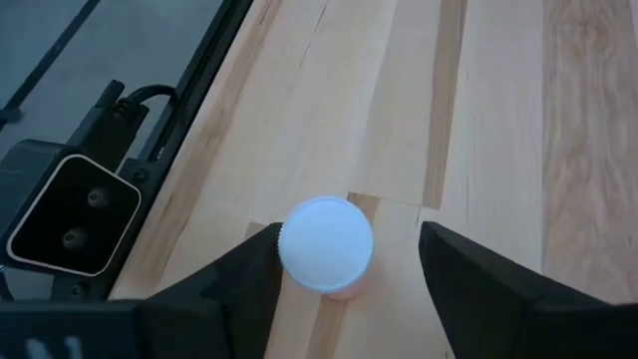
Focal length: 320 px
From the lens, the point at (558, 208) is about 14.1 cm away.
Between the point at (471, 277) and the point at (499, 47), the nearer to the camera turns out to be the point at (471, 277).
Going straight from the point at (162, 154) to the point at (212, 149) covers 2.8 cm.
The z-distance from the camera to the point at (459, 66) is 17.8 cm.
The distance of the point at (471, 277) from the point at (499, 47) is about 15.8 cm.
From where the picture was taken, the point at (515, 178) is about 14.9 cm away.
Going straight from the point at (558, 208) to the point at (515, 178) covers 2.1 cm.
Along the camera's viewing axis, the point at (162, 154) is 17.4 cm out.
